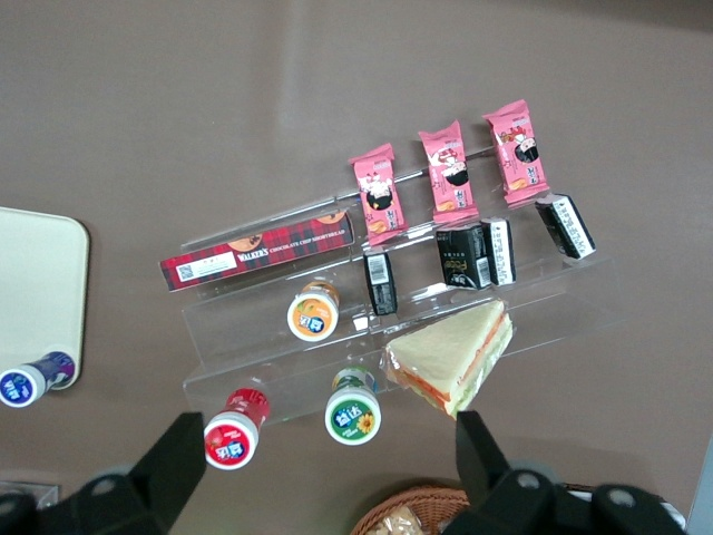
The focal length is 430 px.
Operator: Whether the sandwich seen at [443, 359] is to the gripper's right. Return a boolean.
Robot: true
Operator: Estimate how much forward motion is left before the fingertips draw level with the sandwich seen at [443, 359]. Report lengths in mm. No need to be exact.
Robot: 253 millimeters
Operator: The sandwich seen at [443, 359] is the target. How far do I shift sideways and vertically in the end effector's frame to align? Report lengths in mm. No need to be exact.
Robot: right: 88 millimeters / down: 68 millimeters
